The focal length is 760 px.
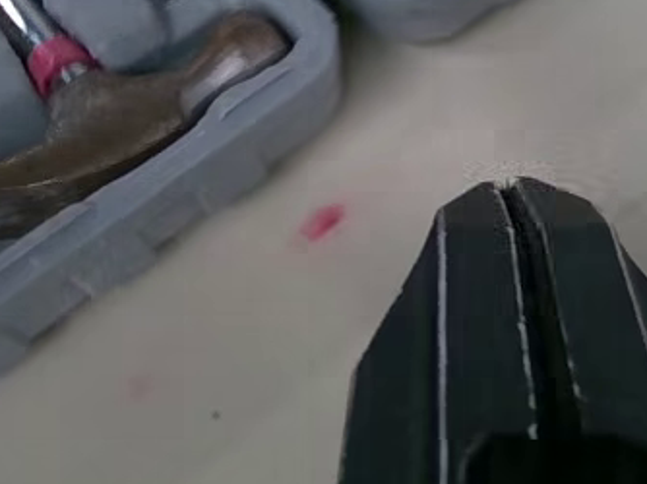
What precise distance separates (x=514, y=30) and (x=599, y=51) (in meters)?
0.019

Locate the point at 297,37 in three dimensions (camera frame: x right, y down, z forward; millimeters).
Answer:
(-5, -41, 150)

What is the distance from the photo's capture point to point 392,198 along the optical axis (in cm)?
14.7

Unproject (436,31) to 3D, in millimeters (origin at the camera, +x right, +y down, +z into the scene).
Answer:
(23, -44, 153)

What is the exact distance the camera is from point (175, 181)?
13.7 cm

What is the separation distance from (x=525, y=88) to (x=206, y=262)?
7.2 centimetres

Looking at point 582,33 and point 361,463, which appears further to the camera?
point 582,33

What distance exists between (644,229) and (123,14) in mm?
115

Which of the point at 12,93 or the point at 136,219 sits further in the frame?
the point at 12,93

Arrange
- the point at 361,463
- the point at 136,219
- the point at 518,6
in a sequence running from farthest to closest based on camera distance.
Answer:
the point at 518,6
the point at 136,219
the point at 361,463

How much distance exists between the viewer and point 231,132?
13.9 centimetres

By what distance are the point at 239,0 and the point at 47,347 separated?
7.9 centimetres

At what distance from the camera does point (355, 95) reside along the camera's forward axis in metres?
0.159

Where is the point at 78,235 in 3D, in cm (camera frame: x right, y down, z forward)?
(-4.1, -0.2, 13.5)

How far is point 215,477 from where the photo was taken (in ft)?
0.427

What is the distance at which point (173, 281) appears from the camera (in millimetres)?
149

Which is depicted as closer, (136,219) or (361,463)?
(361,463)

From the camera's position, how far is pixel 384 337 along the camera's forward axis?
69 millimetres

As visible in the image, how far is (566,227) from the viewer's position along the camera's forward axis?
0.073 m

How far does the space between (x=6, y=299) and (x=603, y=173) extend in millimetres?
106

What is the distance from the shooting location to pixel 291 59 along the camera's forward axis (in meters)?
0.144

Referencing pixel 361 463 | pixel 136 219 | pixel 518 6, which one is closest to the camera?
pixel 361 463
